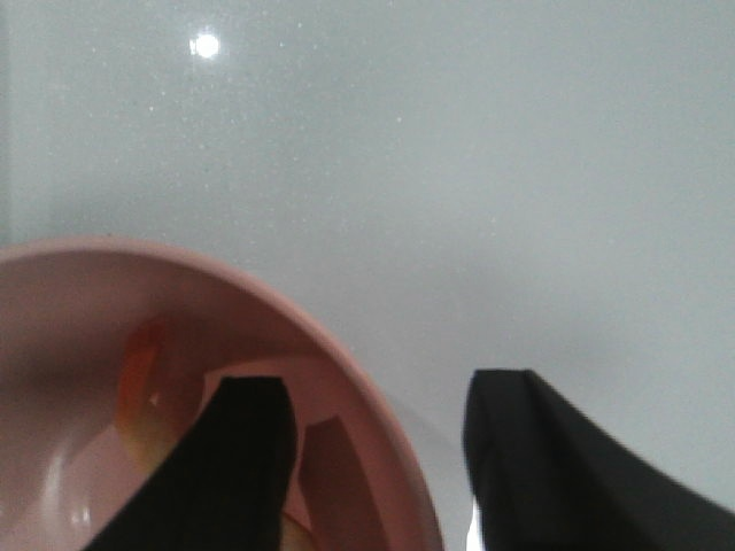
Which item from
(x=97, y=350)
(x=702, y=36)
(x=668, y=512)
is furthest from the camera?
(x=702, y=36)

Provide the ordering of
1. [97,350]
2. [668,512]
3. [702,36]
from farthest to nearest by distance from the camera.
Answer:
1. [702,36]
2. [97,350]
3. [668,512]

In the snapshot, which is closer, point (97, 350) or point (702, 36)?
point (97, 350)

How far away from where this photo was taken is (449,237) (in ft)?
0.54

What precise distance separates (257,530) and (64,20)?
17.1 centimetres

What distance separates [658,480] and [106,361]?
0.13 metres

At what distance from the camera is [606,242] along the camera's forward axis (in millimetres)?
162

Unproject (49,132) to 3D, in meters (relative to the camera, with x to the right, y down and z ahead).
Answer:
(-0.094, -0.039, 0.171)

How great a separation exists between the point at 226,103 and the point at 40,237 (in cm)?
6.6

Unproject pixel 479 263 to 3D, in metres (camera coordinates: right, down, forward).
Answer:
(0.033, 0.000, 0.164)

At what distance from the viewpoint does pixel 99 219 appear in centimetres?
16.6

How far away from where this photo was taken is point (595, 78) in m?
0.17

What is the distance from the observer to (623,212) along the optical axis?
163 millimetres

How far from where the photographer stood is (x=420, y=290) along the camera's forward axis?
163mm

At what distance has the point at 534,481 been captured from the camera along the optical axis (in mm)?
86

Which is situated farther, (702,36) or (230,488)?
(702,36)

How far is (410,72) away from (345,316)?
7.6 cm

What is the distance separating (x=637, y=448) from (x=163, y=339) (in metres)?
0.13

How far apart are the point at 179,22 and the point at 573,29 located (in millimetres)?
119

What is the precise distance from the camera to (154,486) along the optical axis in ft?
0.25

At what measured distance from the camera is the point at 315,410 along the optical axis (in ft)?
0.49

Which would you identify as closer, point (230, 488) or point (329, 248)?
point (230, 488)

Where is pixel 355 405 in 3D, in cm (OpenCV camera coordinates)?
(-0.2, 4.0, 15.6)
